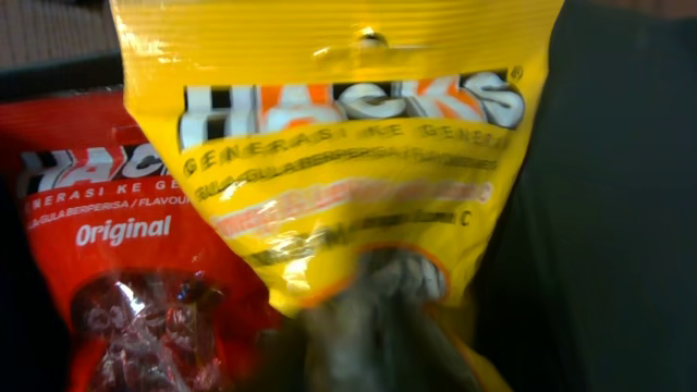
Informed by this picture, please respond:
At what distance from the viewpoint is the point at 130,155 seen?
137mm

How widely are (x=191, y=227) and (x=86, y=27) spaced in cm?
13.6

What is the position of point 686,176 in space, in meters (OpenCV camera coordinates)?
(0.178, -0.009, 0.182)

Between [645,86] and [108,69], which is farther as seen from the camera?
[645,86]

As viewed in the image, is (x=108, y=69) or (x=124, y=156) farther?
(x=124, y=156)

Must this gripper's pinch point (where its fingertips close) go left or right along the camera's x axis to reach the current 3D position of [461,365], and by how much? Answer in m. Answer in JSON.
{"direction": "right", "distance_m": 0.021}

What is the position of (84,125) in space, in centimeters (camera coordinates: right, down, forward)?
(-9.7, -2.6, 13.0)

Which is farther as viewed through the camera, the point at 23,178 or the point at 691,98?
the point at 691,98

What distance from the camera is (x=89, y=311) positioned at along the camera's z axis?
12.7 cm

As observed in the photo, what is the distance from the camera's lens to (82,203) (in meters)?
0.130

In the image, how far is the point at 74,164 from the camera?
0.454 feet

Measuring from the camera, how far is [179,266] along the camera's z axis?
125 mm

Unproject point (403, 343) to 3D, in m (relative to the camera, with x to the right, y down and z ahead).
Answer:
(0.012, 0.030, 0.071)

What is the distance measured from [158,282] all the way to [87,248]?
0.028 metres

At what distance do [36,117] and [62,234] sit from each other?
4.3 cm

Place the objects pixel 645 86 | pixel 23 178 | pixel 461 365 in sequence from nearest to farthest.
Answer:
pixel 461 365
pixel 23 178
pixel 645 86

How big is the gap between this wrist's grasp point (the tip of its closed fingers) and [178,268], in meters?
0.067

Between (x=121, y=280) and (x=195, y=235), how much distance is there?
0.097 feet

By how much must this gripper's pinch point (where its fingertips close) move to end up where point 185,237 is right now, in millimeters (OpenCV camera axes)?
(-58, -19, 33)

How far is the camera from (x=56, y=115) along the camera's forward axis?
0.125 m

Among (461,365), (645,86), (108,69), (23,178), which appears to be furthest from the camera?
(645,86)

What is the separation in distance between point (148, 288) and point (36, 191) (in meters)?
0.060

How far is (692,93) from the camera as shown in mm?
197

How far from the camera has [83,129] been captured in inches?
5.16

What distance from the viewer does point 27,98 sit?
11.7 centimetres

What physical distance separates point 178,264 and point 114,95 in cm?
6.4
